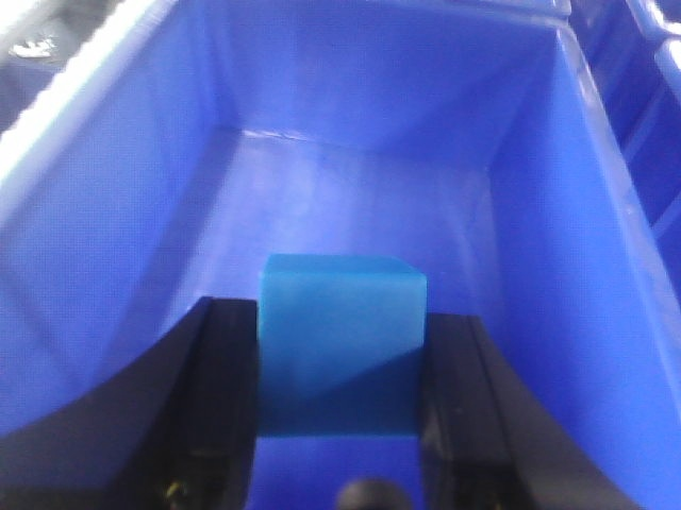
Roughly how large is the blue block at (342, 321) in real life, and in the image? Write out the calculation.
Real span ~ 3.6 cm
Edge pixels: (342, 256), (342, 434)
Apparent span = 434 - 256 = 178 px
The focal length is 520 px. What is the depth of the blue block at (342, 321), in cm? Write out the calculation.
Distance = focal length * real span / apparent span = 520 * 3.6 / 178 = 10.5 cm
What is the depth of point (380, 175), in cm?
55.9
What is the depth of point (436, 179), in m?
0.564
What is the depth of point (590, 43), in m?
0.633
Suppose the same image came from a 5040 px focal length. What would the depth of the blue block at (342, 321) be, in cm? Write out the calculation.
Distance = focal length * real span / apparent span = 5040 * 3.6 / 178 = 101.9 cm
